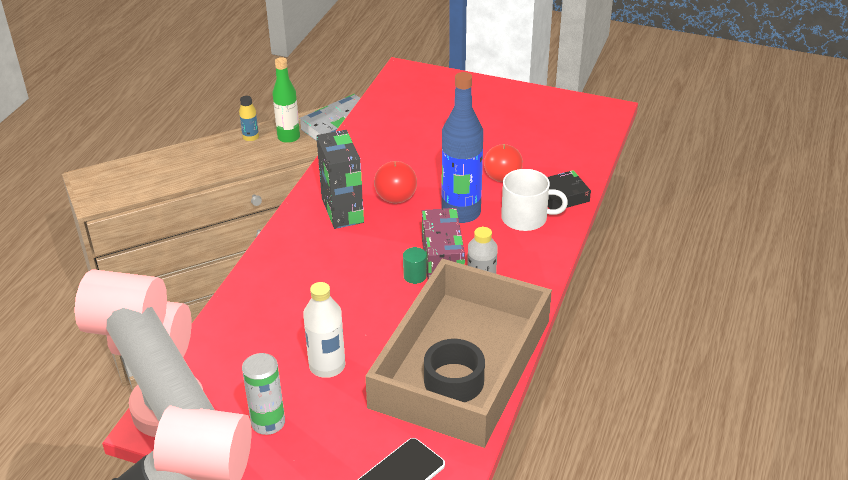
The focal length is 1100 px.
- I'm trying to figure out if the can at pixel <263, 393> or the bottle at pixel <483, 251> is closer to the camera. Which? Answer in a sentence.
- Out of the can at pixel <263, 393> and the bottle at pixel <483, 251>, closest to the camera is the can.
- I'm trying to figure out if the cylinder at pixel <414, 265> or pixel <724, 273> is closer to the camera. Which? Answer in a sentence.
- Out of the cylinder at pixel <414, 265> and pixel <724, 273>, closest to the camera is the cylinder at pixel <414, 265>.
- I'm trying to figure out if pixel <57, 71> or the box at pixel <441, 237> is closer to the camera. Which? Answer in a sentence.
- Out of pixel <57, 71> and the box at pixel <441, 237>, closest to the camera is the box at pixel <441, 237>.
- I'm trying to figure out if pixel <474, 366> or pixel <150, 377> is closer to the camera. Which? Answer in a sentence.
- Out of pixel <474, 366> and pixel <150, 377>, closest to the camera is pixel <150, 377>.
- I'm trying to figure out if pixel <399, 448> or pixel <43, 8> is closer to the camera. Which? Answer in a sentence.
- Out of pixel <399, 448> and pixel <43, 8>, closest to the camera is pixel <399, 448>.
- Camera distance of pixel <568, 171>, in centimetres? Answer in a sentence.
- The range from the camera to pixel <568, 171> is 218 centimeters.
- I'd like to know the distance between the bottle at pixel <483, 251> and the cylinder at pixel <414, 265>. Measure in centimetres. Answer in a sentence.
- distance from the bottle at pixel <483, 251> to the cylinder at pixel <414, 265> is roughly 13 centimeters
